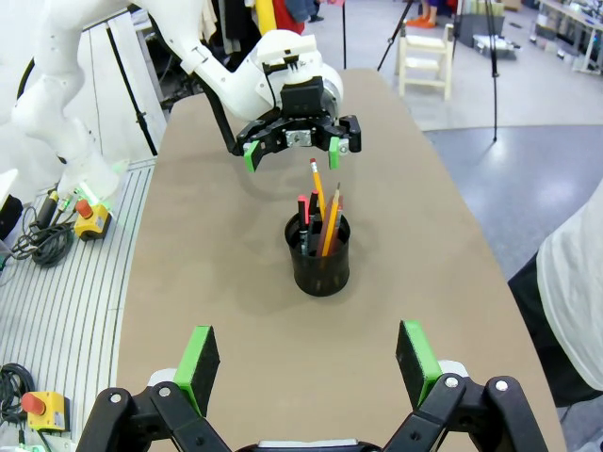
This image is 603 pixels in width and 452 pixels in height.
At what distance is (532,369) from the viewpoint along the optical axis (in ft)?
1.20

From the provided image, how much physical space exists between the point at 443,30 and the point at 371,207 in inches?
178.23

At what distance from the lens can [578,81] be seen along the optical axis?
285.6cm

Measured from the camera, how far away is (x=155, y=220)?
0.61 meters

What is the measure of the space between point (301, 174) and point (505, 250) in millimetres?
1414

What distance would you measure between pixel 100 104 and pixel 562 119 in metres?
3.56

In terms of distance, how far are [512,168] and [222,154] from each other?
201.0 cm

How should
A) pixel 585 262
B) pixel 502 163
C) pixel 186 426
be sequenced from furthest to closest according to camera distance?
1. pixel 502 163
2. pixel 585 262
3. pixel 186 426

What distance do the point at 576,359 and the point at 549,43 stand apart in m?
5.28

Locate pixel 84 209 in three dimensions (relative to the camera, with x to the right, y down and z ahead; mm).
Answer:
(-538, -63, 730)

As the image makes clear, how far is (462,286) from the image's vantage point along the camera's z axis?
46.2 cm

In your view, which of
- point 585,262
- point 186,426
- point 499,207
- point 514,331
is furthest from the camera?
point 499,207

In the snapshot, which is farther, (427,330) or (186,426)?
(427,330)

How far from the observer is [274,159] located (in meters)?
0.69

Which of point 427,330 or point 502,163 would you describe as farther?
point 502,163

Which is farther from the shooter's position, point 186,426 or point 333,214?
point 333,214

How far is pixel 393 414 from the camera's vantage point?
36.5 cm

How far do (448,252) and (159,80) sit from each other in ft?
12.01

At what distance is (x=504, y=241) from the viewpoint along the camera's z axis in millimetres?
1597

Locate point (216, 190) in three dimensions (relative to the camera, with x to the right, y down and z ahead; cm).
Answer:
(-16.5, -8.6, 64.6)

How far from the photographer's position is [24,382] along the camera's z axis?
509 mm

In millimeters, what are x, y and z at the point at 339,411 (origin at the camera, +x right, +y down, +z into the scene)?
(46, 213, 377)

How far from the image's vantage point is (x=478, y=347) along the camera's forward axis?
401 mm
